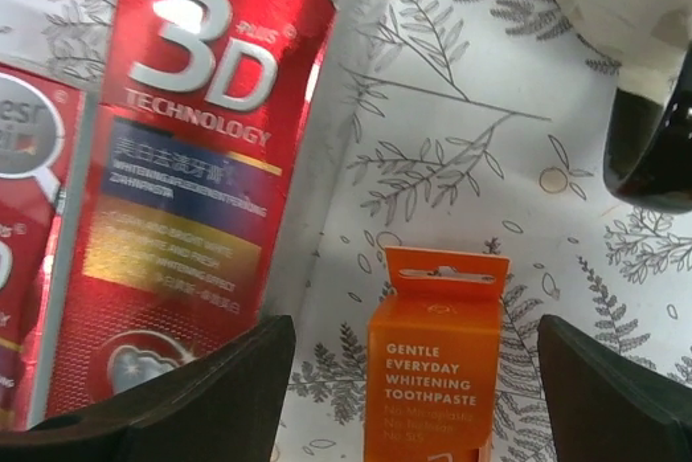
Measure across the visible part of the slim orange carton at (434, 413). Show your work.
Actual span ≈ 3.5 cm
Edge pixels: (366, 408), (493, 419)
Apparent span = √((493 - 366)² + (419 - 408)²) = 127 px
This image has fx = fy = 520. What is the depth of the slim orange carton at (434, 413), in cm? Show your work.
Distance = focal length · actual span / apparent span = 520 · 3.5 / 127 = 14.3 cm
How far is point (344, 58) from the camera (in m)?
0.142
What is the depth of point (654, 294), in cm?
16.6
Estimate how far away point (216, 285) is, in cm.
13.9
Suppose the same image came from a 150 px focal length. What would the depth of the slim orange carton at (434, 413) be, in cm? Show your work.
Distance = focal length · actual span / apparent span = 150 · 3.5 / 127 = 4.1 cm
